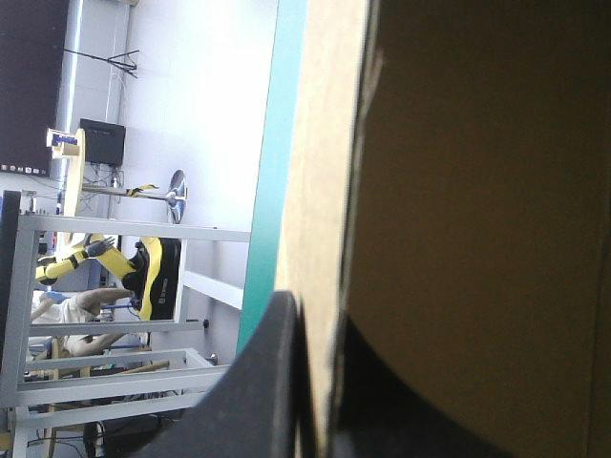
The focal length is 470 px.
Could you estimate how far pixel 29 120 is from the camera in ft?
14.427

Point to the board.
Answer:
(477, 190)

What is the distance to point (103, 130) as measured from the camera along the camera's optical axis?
14.398 ft

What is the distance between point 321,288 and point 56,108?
5082 millimetres

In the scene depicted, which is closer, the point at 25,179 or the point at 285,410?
the point at 285,410

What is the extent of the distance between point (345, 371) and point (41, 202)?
5.033 meters

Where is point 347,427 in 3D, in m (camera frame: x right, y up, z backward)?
(0.006, -0.030, -0.064)

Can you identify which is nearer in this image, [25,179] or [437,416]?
[437,416]

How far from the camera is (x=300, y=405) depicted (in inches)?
3.57

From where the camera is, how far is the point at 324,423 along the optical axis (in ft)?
0.244

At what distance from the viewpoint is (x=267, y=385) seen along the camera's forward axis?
76mm

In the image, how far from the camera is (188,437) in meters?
0.063

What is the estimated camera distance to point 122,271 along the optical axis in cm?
293.3

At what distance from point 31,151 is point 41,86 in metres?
0.611

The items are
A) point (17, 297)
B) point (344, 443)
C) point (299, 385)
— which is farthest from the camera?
point (17, 297)

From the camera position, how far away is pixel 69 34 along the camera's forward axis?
178.04 inches

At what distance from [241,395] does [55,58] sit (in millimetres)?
5167

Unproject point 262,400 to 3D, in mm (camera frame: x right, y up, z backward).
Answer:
(-6, -30, -73)
